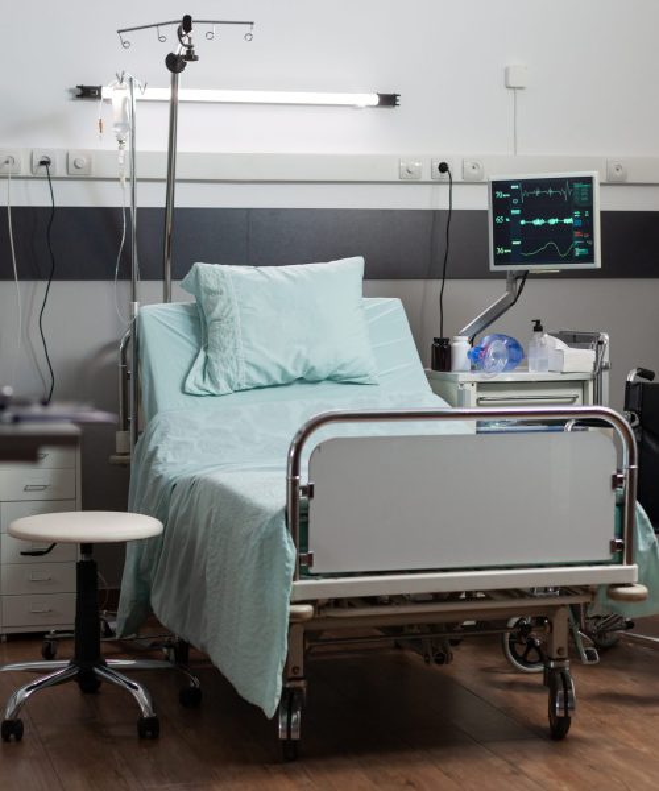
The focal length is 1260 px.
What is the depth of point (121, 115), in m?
4.398
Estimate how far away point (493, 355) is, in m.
4.609
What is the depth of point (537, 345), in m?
4.555
